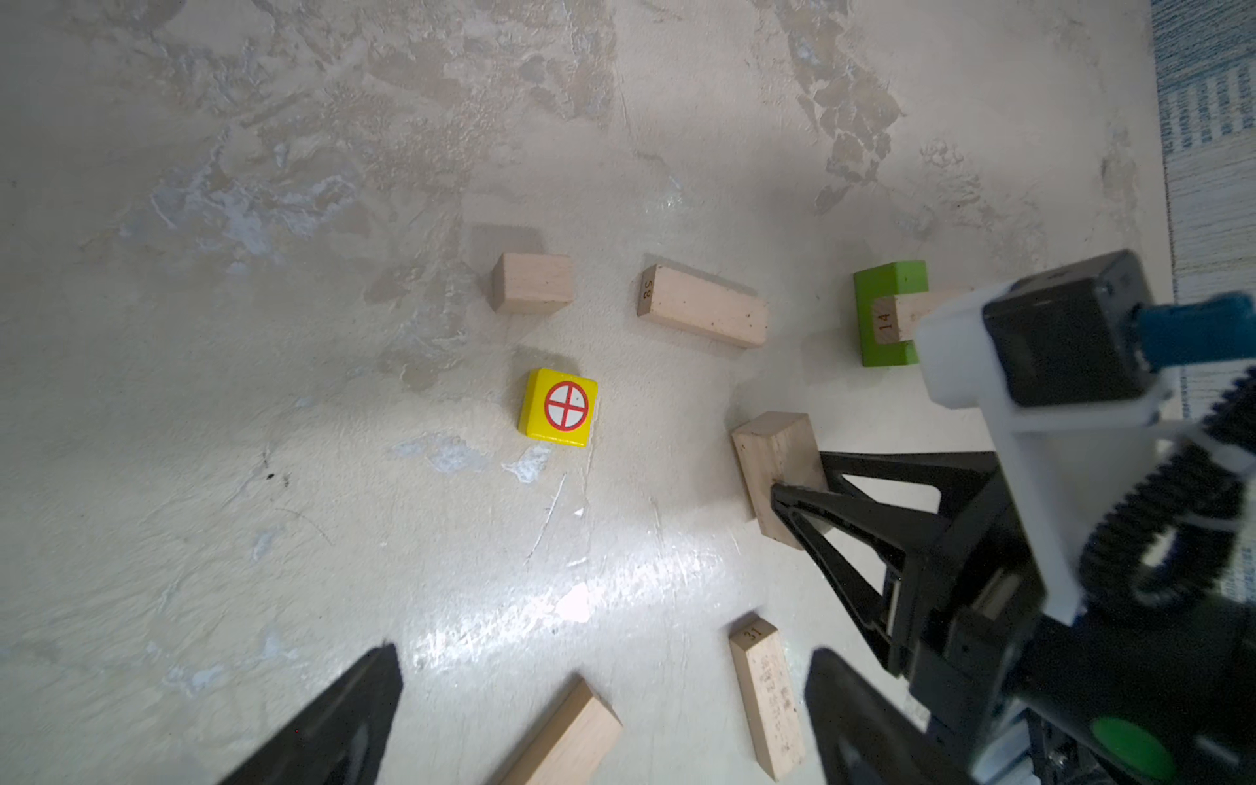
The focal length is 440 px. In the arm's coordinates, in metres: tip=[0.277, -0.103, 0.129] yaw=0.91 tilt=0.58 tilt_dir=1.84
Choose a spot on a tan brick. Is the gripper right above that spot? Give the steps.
Tan brick: at (772, 455)
Spot straight below the gripper: (504, 491)
Gap right in the picture ≈ 0.128 m
Gap up in the picture ≈ 0.012 m
Picture right, in the arm's axes = (cos(yaw), sin(yaw)) = (cos(0.91), sin(0.91)) = (0.614, 0.790)
Picture up, in the arm's axes = (-sin(yaw), cos(yaw)) = (-0.790, 0.614)
Move = gap right × picture right + gap up × picture up = 0.128 × (0.614, 0.790) + 0.012 × (-0.790, 0.614) = (0.069, 0.108) m
Goal = tip + move = (0.277, -0.103) + (0.069, 0.108) = (0.346, 0.005) m
Length of the move = √(0.069² + 0.108²) = 0.128 m
Lined up (within 0.02 m)? 0.128 ≥ 0.02, so no
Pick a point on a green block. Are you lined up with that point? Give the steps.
Green block: at (883, 279)
Spot straight below the gripper: (504, 491)
Gap right in the picture ≈ 0.237 m
Gap up in the picture ≈ 0.108 m
Picture right, in the arm's axes = (cos(yaw), sin(yaw)) = (cos(0.91), sin(0.91)) = (0.614, 0.790)
Picture up, in the arm's axes = (-sin(yaw), cos(yaw)) = (-0.790, 0.614)
Move = gap right × picture right + gap up × picture up = 0.237 × (0.614, 0.790) + 0.108 × (-0.790, 0.614) = (0.060, 0.254) m
Goal = tip + move = (0.277, -0.103) + (0.060, 0.254) = (0.337, 0.151) m
Length of the move = √(0.060² + 0.254²) = 0.261 m
Lined up (within 0.02 m)? 0.261 ≥ 0.02, so no
